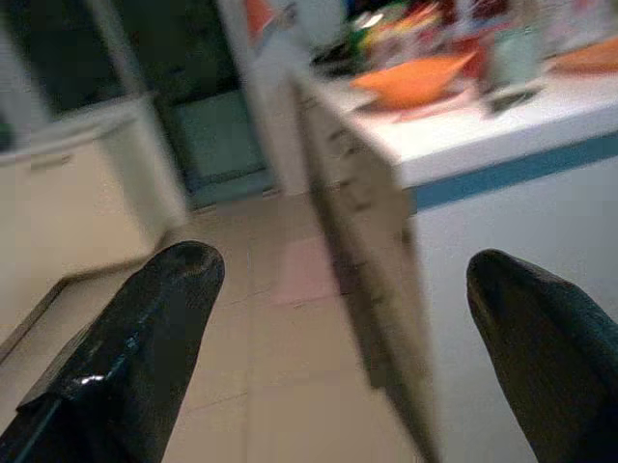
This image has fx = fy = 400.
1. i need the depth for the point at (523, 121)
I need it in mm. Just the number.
471
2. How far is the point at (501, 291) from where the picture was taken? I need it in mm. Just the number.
86
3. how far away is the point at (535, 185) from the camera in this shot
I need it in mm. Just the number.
499
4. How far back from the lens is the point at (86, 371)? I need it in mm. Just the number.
58
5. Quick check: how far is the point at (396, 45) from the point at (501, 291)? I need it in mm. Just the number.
832
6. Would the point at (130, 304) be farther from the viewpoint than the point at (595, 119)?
No
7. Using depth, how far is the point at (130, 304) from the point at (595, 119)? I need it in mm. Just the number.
548
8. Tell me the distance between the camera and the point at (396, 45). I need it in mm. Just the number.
806
